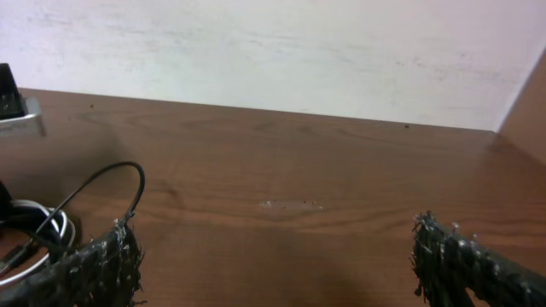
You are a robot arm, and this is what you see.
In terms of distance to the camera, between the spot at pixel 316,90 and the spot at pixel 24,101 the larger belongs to the spot at pixel 316,90.
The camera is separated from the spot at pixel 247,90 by 59.3 centimetres.
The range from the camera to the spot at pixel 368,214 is 35.2 centimetres.
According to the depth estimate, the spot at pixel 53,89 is 58.9 centimetres from the camera.
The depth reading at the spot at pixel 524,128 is 58.8 centimetres.
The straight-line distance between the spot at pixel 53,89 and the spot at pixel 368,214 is 67.2 centimetres.
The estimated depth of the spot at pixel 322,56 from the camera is 56.1 centimetres.
